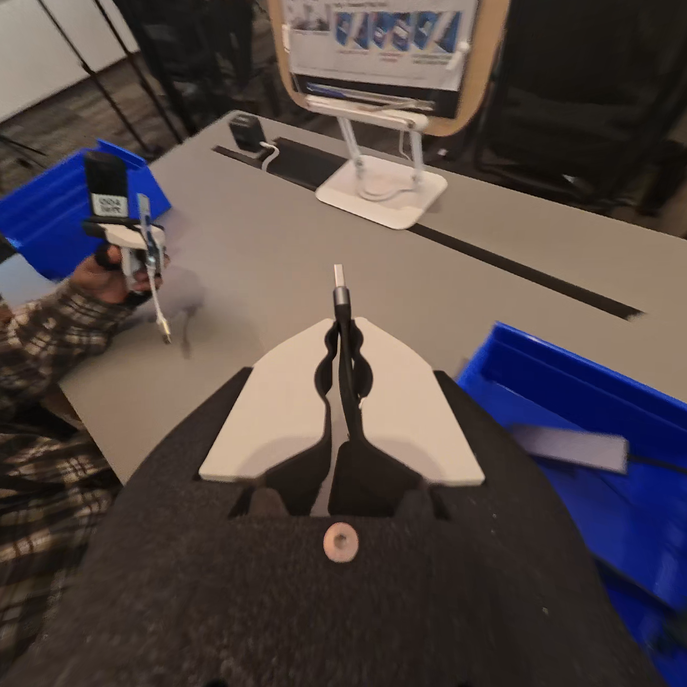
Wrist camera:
As for the point at (561, 494) and the point at (431, 298), the farther away is the point at (431, 298).
The camera depth at the point at (374, 459) is 68 mm.
The range from the camera to the point at (215, 16) is 1903 mm.
Comparing the point at (9, 427) and the point at (158, 18), the smaller distance from the camera belongs to the point at (9, 427).
From where the picture was taken, the point at (313, 62) is about 431 mm away.
Straight-line distance, the point at (431, 298) to the point at (561, 494): 282 mm.
The point at (374, 459) lies at a distance from the point at (215, 16) of about 2980 mm.
